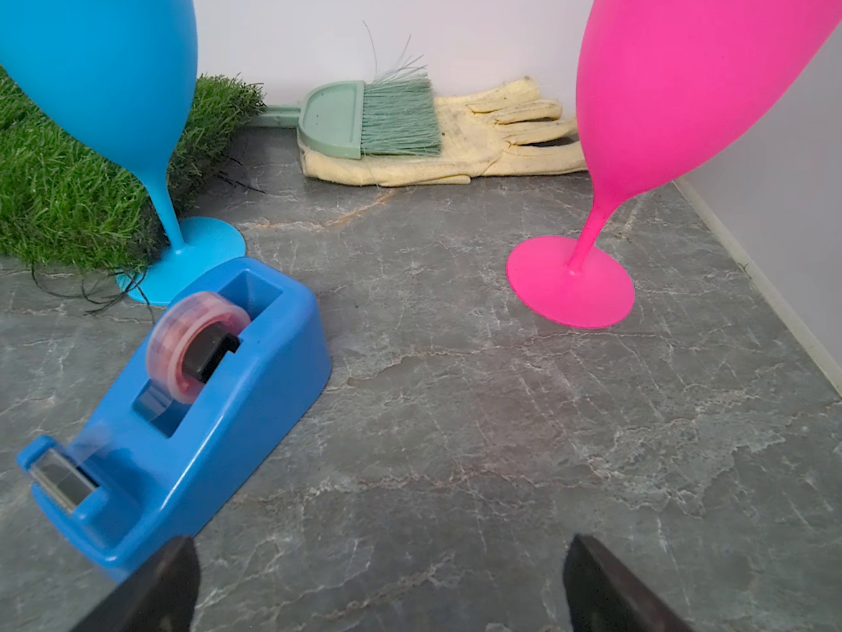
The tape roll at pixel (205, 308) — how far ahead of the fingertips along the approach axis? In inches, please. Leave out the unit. 3.3
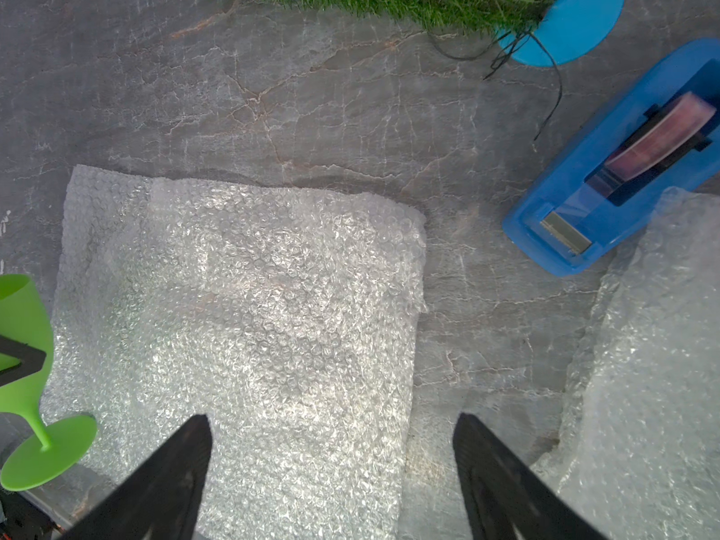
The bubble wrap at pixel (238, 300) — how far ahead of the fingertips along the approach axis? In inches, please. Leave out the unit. 6.8
